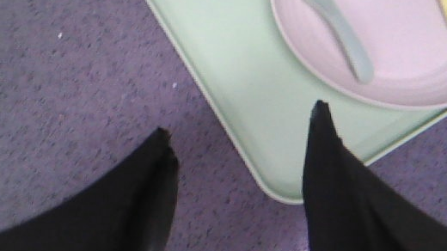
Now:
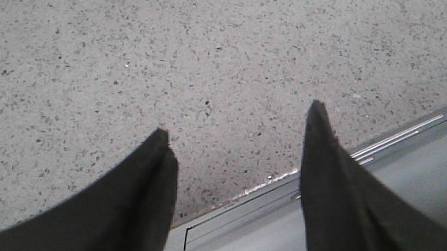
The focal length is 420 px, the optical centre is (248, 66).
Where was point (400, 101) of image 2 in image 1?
out of view
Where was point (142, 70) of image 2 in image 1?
out of view
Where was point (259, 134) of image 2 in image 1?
out of view
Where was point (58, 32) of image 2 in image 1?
out of view
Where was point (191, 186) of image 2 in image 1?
out of view
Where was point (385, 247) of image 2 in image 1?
on the gripper
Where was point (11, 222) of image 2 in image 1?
out of view
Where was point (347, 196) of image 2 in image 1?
on the gripper
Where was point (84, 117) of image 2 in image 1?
out of view
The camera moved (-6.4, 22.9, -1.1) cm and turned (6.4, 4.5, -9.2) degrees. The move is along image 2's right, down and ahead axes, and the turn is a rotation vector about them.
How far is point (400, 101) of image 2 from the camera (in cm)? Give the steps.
In image 1: out of view, so can't triangulate
Estimated depth ≈ 29.7 cm
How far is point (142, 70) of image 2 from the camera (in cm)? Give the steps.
In image 1: out of view, so can't triangulate
Estimated depth ≈ 28.2 cm
